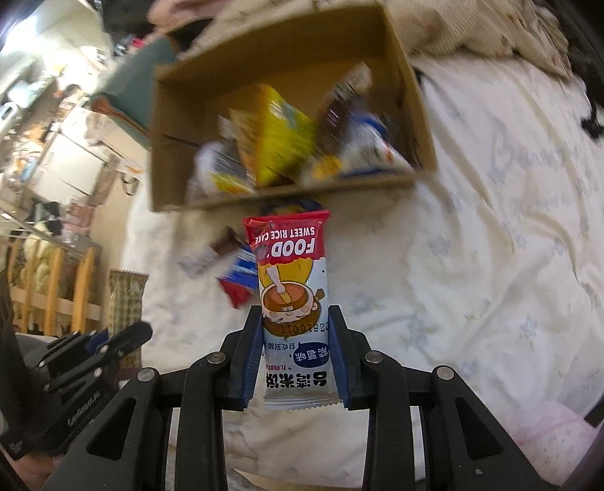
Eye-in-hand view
### What's the camera's distance to the surface at (410, 89)? Measure in m. Digits only.
0.155

### What is the Euclidean distance between the surface at (283, 414) and the surface at (171, 345)? Measure in m. Digits only.
0.167

### What is the distance between the camera and the surface at (427, 251)? Measure in m. Digits only.
0.202

